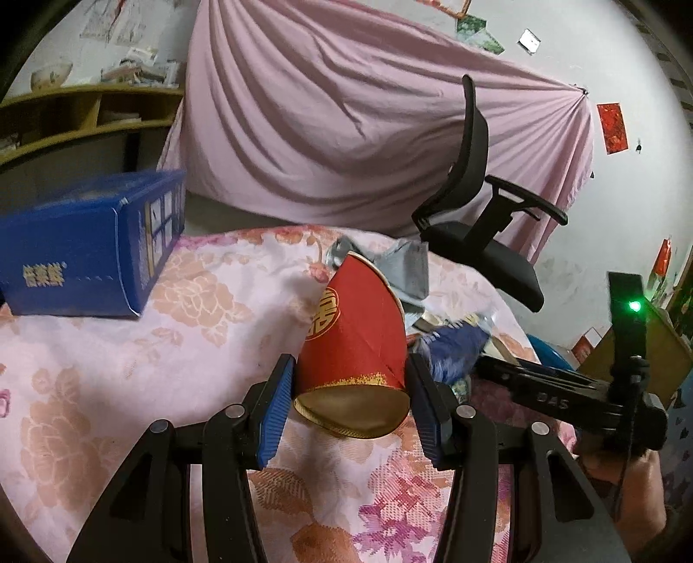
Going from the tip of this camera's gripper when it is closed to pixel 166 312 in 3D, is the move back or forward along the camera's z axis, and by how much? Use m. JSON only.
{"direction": "forward", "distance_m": 0.022}

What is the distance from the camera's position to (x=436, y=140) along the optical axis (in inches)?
35.38

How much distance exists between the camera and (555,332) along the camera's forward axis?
61.48 inches

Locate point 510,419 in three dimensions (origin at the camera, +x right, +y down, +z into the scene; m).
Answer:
(0.132, 0.104, 0.169)

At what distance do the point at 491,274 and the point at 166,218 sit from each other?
69.0 cm

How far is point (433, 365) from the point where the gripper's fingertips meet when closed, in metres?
0.058

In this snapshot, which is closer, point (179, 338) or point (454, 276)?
point (179, 338)

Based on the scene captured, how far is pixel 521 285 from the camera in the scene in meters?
0.594

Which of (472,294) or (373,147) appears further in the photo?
(373,147)

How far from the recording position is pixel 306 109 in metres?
0.819

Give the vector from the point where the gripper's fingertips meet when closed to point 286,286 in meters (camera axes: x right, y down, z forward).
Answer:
(-0.052, -0.040, 0.092)

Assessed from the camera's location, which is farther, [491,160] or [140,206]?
[491,160]

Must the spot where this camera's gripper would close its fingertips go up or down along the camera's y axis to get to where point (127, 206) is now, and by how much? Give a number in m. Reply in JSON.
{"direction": "up", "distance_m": 0.081}

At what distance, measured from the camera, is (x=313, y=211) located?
1.041 meters

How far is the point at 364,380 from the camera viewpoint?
0.093 m

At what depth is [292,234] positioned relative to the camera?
1.031 ft

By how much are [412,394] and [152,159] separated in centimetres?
143.2

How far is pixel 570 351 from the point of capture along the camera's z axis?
166.7 cm

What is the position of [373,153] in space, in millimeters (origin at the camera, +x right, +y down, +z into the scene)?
(97, -536, 927)

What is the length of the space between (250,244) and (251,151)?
2.681 ft

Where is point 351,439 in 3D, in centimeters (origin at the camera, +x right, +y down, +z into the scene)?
(0.2, 7.9, 12.8)

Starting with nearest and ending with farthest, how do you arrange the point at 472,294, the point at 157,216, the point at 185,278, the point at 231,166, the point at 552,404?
the point at 552,404
the point at 157,216
the point at 185,278
the point at 472,294
the point at 231,166

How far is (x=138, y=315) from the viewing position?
0.130m

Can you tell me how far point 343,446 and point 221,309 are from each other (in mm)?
126

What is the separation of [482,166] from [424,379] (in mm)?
970

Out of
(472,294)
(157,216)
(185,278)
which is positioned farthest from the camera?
(472,294)

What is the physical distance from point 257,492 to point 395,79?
1154 millimetres
